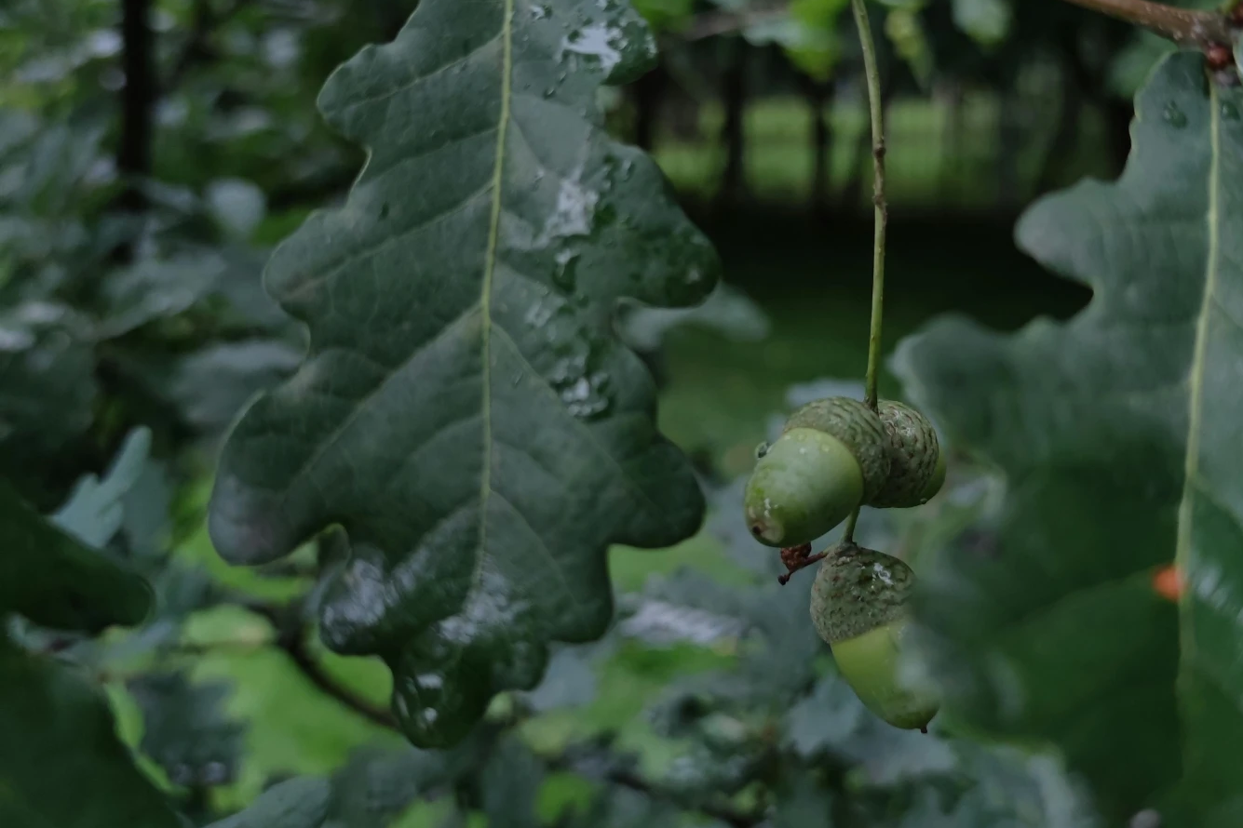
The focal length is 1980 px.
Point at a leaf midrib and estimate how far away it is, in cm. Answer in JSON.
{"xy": [1197, 384], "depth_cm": 24.4}
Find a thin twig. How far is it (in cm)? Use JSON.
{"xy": [873, 187], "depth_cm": 29.6}
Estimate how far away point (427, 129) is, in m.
0.289
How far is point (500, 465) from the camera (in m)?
0.277
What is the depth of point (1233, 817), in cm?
21.4
